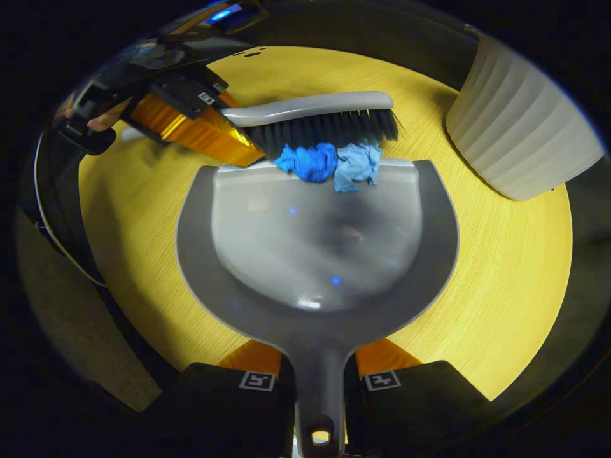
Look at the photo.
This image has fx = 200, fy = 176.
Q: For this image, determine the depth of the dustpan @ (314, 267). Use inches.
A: 6.4 in.
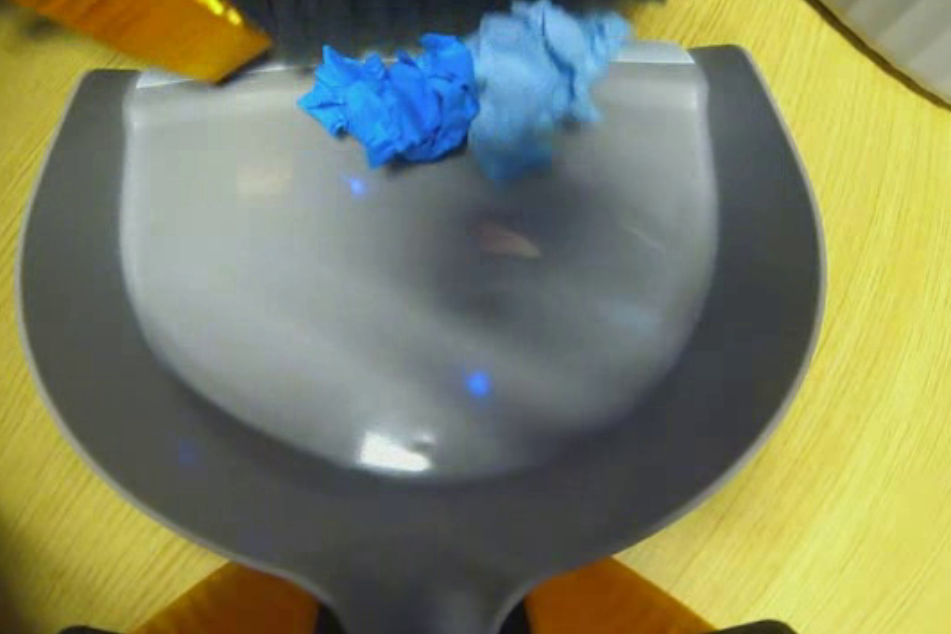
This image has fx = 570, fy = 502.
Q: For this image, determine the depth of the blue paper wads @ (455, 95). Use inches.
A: 6.6 in.
